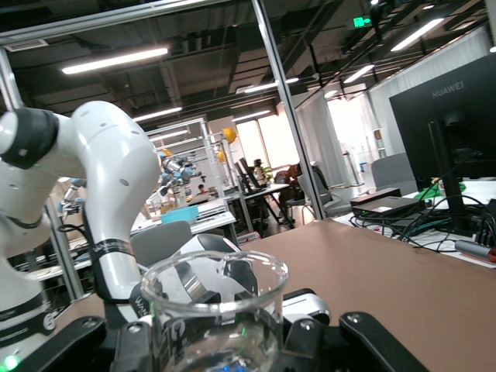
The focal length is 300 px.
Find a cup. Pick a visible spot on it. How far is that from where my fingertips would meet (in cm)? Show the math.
Where the fingertips would meet: pixel (229, 296), depth ≈ 16.4 cm
Cup: pixel (225, 305), depth ≈ 10.3 cm
Forward = object depth - fingertip depth = 10.3 - 16.4 = -6.1 cm
Right of the fingertips ≈ 0.2 cm
Down from the fingertips ≈ -1.9 cm
Distance = sqrt(forward^2 + right^2 + down^2) = sqrt((-6.1)^2 + 0.2^2 + (-1.9)^2) = 6.4 cm
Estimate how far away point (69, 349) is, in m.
0.090
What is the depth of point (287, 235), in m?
1.336
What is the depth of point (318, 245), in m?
1.090
